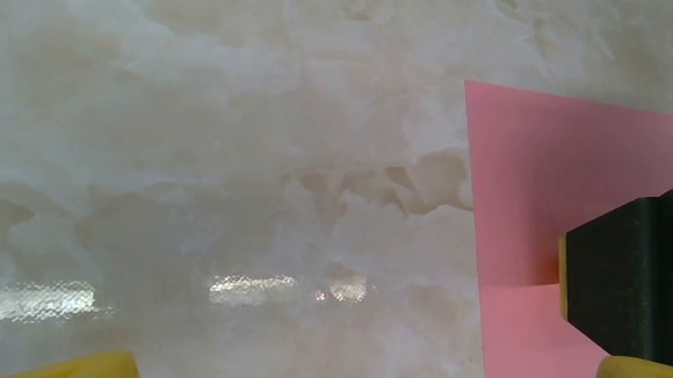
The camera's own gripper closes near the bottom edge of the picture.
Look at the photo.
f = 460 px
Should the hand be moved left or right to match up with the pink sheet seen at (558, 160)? Confirmed: right.
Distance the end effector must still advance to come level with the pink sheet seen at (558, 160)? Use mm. The pink sheet seen at (558, 160) is 146 mm ahead.
